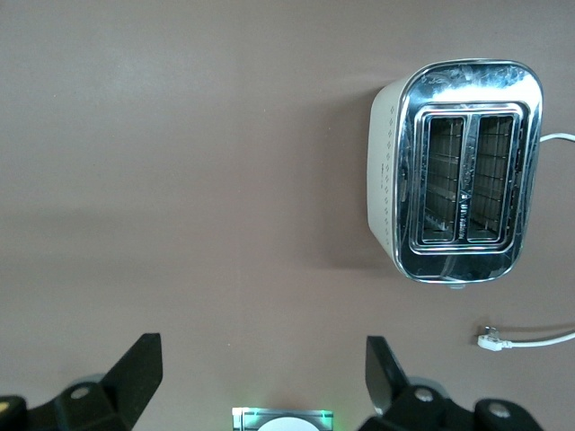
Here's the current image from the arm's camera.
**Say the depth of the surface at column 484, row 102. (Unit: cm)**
35.7 centimeters.

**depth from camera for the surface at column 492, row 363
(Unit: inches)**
25.2 inches.

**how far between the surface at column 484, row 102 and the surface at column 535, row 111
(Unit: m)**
0.056 meters.

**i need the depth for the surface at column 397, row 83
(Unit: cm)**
41.4 centimeters.

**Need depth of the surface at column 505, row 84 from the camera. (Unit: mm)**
353 millimeters.

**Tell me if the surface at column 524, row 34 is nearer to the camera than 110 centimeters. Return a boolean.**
True

